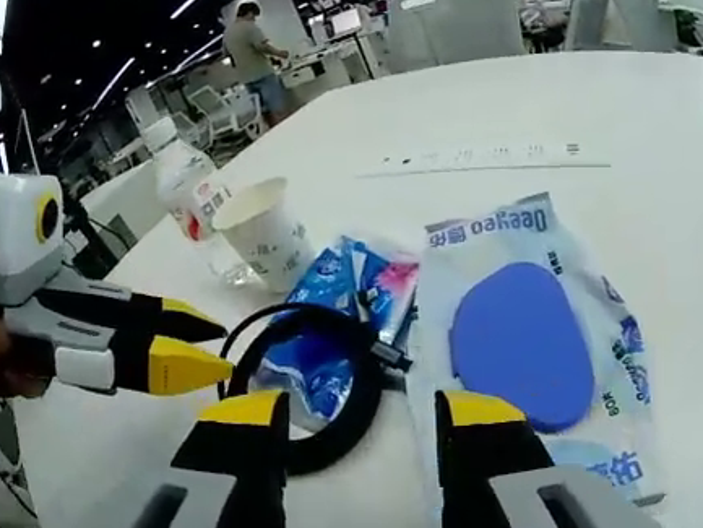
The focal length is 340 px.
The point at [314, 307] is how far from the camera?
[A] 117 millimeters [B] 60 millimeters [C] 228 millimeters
[C]
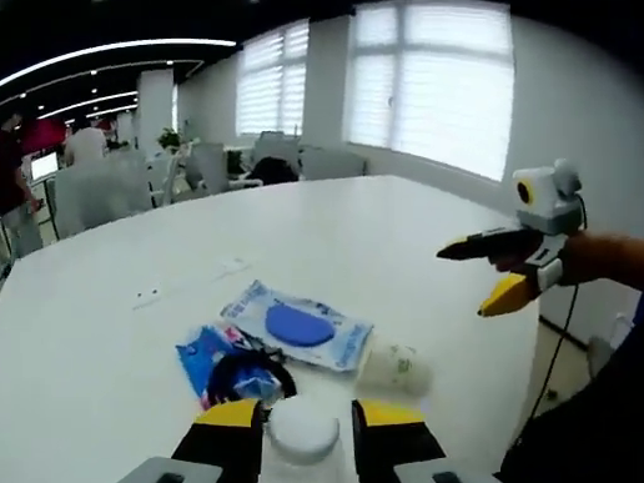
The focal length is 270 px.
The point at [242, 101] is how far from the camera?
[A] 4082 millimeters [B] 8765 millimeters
[A]
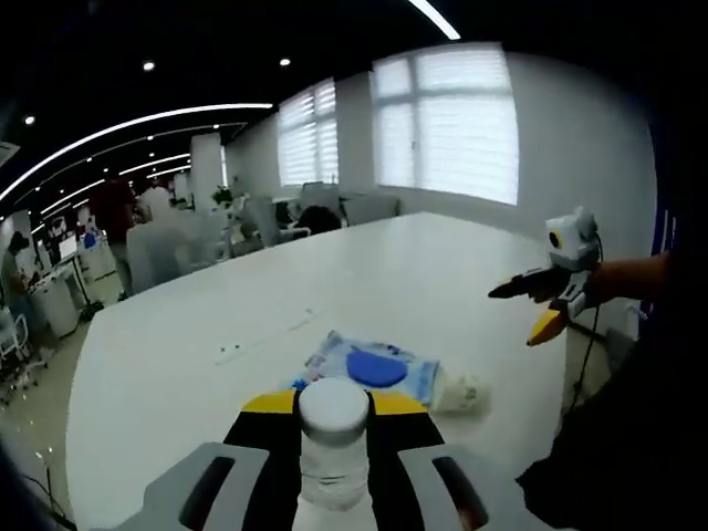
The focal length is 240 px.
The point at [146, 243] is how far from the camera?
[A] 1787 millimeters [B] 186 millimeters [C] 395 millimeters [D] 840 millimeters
[D]
